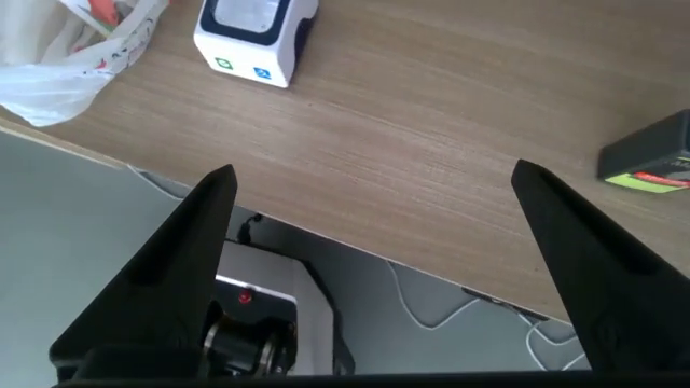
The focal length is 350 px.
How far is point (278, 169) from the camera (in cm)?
37.9
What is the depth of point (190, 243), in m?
0.086
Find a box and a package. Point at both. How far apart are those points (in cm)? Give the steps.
Box: at (250, 32), depth ≈ 34.5 cm
Package: at (41, 73), depth ≈ 33.1 cm
Difference in the image plane ≈ 20.1 cm
Depth difference = 34.5 - 33.1 = 1.4 cm
Straight-line distance = sqrt(difference in the image plane^2 + depth difference^2) = sqrt(20.1^2 + 1.4^2) = 20.1 cm
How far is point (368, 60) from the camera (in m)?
0.393
